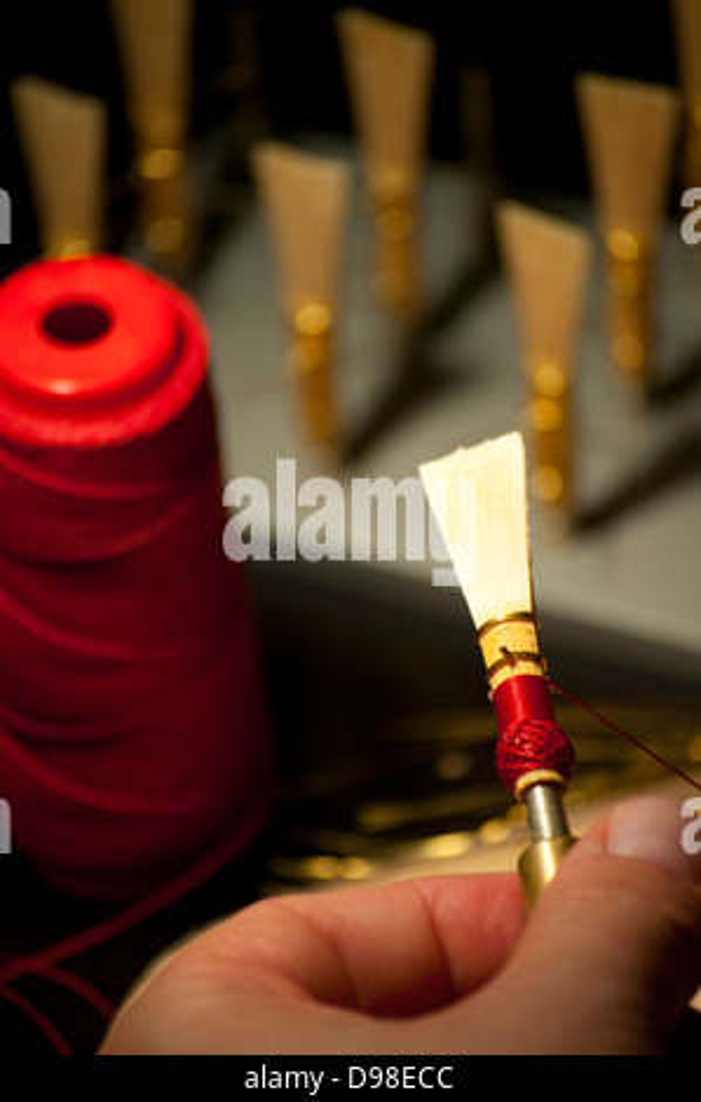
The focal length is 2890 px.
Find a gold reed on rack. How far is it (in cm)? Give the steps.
Location: (547, 341)
Edges: (540, 212), (559, 526)
Span in the image = √((559 - 540)² + (526 - 212)²) = 315 px
Physical span ≈ 5.3 cm
Depth = focal length · physical span / span in the image = 2890 · 5.3 / 315 = 48.6 cm
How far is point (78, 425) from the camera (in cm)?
40.0
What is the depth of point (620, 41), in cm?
55.3
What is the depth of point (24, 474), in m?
0.401
